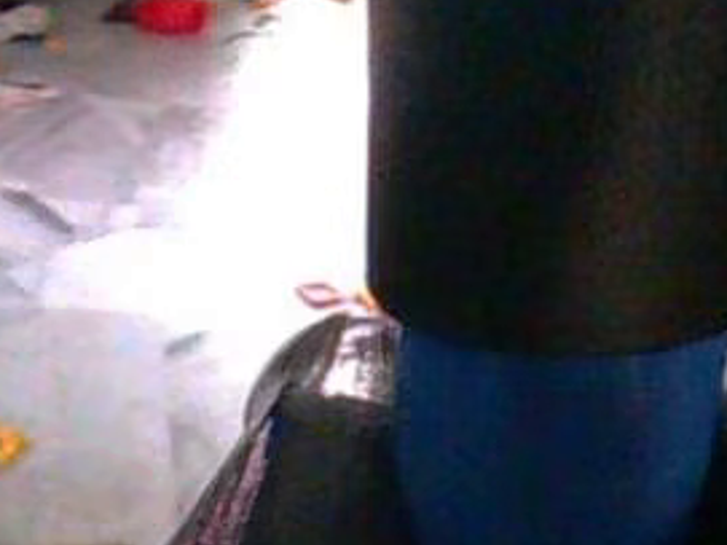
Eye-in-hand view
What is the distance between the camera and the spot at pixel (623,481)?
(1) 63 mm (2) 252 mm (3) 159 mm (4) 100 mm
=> 1
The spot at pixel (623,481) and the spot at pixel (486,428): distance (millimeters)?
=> 9 mm
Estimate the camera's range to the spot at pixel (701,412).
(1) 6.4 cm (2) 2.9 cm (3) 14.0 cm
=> 1
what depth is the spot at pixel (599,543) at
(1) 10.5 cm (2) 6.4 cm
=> 2
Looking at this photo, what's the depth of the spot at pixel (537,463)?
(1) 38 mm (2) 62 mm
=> 2
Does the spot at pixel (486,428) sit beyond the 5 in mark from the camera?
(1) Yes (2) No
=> 2
